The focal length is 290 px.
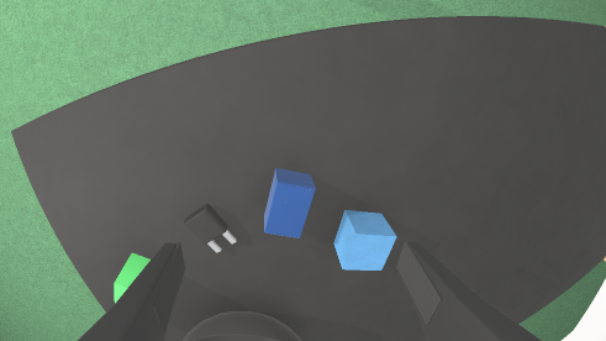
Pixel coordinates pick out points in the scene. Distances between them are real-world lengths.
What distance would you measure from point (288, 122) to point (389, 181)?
12.8cm

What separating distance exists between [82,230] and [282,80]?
1.014 ft

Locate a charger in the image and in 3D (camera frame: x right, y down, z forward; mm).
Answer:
(207, 226), at (-97, 59, 279)

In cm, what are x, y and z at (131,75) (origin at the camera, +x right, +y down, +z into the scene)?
(-61.0, -33.9, 85.4)

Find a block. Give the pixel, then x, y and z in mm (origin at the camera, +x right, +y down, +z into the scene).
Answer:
(289, 203), at (-12, 30, 258)

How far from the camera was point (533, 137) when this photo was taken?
31.2cm

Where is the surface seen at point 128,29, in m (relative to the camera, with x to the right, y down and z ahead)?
(-0.605, -0.501, 0.787)

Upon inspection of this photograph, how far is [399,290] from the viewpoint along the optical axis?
0.377m

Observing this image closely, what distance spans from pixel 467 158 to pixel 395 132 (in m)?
0.109

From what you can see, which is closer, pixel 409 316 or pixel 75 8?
pixel 409 316

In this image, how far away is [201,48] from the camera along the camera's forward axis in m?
0.860

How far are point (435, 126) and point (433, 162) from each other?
0.136ft

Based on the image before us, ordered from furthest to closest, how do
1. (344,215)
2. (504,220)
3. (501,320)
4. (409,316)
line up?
1. (409,316)
2. (504,220)
3. (344,215)
4. (501,320)

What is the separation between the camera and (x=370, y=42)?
24.5cm

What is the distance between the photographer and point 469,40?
0.253 m

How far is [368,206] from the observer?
0.312m

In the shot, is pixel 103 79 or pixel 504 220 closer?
pixel 504 220

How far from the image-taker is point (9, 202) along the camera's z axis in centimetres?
94.9

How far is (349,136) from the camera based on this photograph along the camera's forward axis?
278 mm
